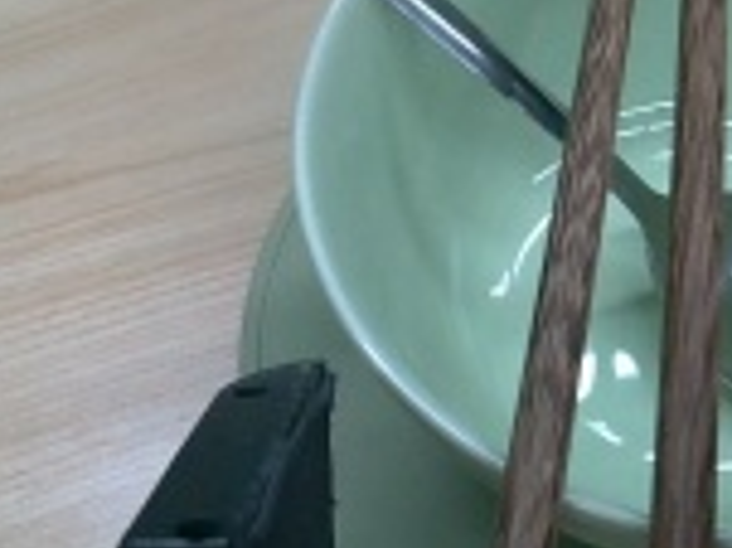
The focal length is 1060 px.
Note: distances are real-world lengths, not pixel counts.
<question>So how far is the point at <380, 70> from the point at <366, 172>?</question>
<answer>about 16mm</answer>
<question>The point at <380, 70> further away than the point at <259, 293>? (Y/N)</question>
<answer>N</answer>
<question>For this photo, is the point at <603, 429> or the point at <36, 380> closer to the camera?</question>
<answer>the point at <603, 429></answer>
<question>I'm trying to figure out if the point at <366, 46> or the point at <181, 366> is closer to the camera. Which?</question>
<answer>the point at <366, 46></answer>
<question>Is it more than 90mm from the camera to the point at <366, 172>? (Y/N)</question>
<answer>Y</answer>
